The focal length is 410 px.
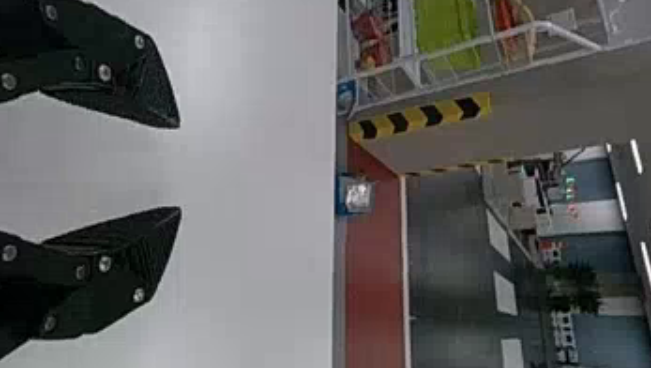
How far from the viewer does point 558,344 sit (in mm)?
11877

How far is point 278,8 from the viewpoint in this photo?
0.440m

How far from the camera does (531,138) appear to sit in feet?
7.619

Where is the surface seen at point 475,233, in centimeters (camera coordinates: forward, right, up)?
(537.6, 196.1, -64.8)

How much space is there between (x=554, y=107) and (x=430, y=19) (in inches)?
36.69

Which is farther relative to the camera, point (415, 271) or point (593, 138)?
point (415, 271)

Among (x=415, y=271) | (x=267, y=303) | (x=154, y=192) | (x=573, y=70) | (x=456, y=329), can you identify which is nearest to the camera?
(x=154, y=192)

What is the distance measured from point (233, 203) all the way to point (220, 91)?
0.097 meters

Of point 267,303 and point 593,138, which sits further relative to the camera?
point 593,138

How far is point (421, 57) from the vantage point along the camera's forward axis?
1.458 metres

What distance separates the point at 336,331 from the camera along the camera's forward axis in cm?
200.9

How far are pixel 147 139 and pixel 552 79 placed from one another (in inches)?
80.96

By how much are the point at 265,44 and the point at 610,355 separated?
14280 mm

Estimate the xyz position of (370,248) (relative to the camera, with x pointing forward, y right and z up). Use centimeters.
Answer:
(247.3, 26.9, -38.7)

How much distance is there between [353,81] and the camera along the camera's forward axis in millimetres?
1622

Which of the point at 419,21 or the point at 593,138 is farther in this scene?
the point at 593,138

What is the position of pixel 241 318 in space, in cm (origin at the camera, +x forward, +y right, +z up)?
(33.1, -6.8, -10.7)

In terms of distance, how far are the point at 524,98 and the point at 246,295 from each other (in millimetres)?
1997

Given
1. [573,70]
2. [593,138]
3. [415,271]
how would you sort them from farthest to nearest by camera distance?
[415,271] > [593,138] > [573,70]

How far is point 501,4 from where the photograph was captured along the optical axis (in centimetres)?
138.1

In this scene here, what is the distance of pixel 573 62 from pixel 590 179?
11592mm

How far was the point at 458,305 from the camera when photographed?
4.141 meters

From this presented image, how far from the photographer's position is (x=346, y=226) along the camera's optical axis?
224.8 centimetres
